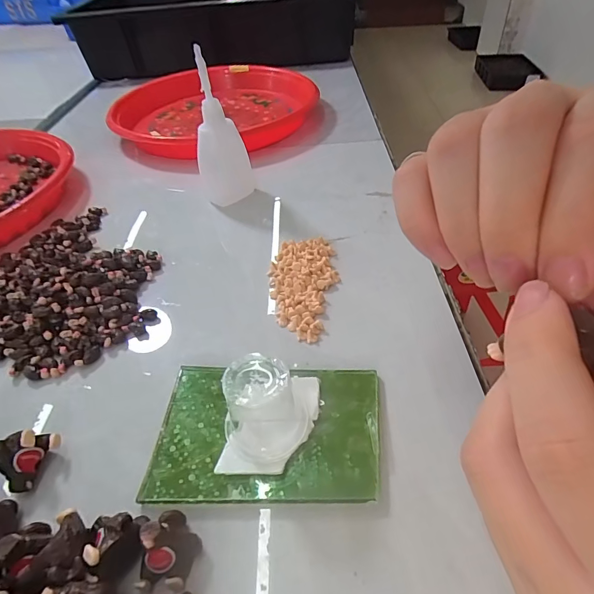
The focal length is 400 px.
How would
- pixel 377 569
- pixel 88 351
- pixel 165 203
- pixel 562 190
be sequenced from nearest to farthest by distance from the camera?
pixel 562 190 < pixel 377 569 < pixel 88 351 < pixel 165 203

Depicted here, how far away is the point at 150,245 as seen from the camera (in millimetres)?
321

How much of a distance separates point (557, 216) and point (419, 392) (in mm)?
127

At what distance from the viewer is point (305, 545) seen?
0.524ft

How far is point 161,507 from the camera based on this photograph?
0.174 metres

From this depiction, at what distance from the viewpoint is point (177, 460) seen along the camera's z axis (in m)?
0.183

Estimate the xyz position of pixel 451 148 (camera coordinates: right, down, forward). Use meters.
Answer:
(0.044, -0.043, 0.111)

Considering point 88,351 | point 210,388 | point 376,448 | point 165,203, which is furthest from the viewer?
point 165,203

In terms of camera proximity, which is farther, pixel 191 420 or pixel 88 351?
pixel 88 351

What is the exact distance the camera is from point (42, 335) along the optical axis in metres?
0.241

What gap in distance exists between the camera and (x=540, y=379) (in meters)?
0.082

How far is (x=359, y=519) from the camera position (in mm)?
163

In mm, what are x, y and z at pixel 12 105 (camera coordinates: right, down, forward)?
(-809, -547, 1163)

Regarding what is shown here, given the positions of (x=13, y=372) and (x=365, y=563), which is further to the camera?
(x=13, y=372)

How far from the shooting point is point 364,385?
20.4 centimetres

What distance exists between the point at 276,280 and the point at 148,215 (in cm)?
14.2

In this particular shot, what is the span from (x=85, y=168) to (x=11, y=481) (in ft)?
1.041

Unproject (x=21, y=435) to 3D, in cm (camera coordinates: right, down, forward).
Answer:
(-11.9, 6.0, 18.0)

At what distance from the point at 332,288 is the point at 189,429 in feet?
0.401

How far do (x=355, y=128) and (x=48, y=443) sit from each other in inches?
16.13

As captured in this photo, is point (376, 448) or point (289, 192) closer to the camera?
point (376, 448)

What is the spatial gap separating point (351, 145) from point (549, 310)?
36.4 cm

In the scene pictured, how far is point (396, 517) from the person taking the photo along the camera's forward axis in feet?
0.531
